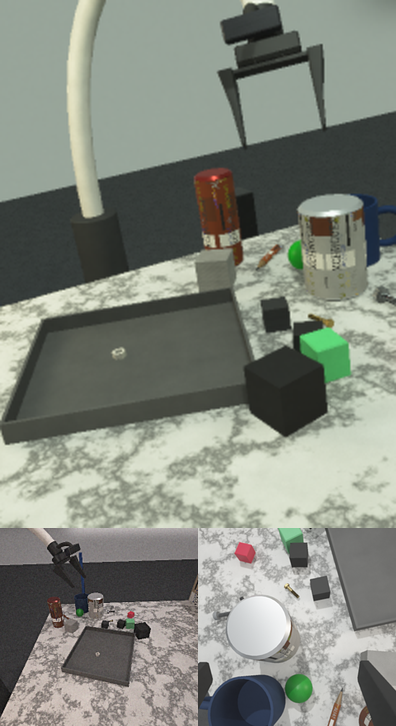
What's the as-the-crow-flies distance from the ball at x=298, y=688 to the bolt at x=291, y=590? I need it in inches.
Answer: 6.3
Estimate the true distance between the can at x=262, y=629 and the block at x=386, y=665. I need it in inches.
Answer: 6.5
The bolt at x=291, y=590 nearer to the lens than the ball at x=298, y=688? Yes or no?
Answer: no
